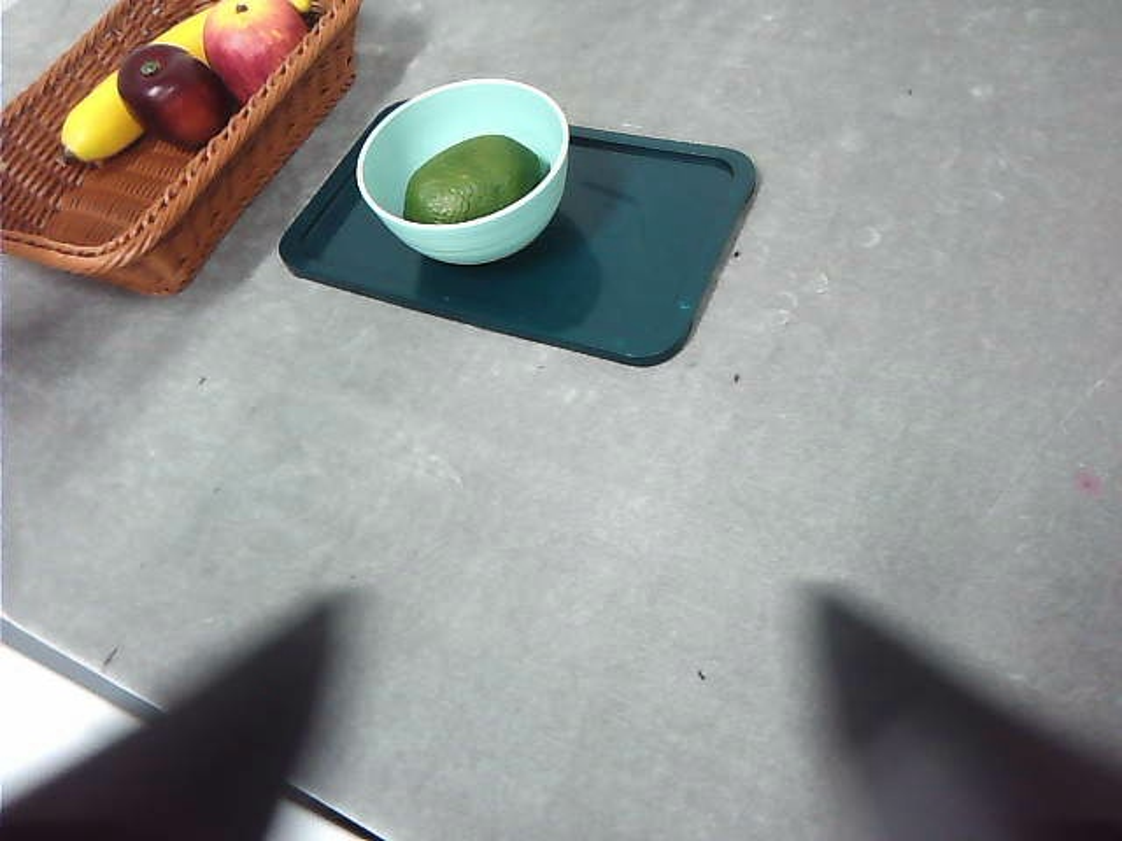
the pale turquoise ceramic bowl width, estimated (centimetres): 11.6
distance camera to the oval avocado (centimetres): 43.7
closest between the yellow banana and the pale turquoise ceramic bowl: pale turquoise ceramic bowl
